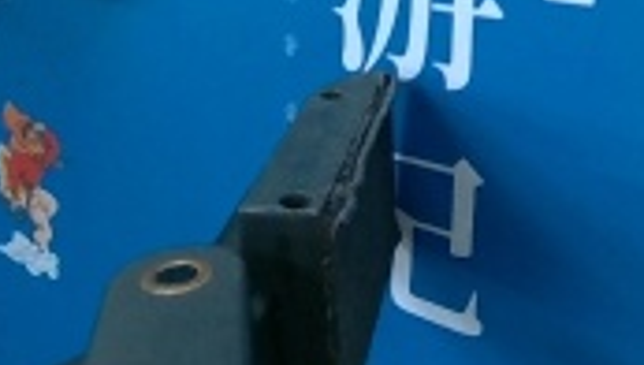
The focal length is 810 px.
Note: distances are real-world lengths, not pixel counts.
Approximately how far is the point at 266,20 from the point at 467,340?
0.051m

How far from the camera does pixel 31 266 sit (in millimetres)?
201

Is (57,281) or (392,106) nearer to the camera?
(392,106)

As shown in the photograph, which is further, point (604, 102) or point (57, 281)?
point (57, 281)

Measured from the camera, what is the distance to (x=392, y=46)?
97 millimetres

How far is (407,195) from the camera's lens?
103 mm

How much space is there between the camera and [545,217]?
92 millimetres

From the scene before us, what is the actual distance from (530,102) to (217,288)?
4.0 cm

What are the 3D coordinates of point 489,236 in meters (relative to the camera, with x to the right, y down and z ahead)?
(0.020, 0.007, 0.097)

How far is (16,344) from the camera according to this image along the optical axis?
8.46 inches

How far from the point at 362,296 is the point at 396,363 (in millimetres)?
37

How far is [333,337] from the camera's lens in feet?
0.248

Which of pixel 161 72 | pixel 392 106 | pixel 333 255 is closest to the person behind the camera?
pixel 333 255

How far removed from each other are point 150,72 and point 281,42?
3.8 centimetres

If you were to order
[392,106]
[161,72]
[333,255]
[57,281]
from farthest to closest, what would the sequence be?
[57,281] > [161,72] > [392,106] > [333,255]

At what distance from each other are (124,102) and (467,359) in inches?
3.22

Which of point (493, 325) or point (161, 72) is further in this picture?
point (161, 72)

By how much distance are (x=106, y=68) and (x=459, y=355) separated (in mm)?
87

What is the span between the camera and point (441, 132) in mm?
96

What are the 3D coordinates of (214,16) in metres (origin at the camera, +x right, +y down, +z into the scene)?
(-0.016, -0.025, 0.125)

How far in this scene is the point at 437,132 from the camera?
9.7 cm

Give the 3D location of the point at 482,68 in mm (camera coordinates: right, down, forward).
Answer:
(18, -13, 90)

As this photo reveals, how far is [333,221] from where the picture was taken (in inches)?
2.87
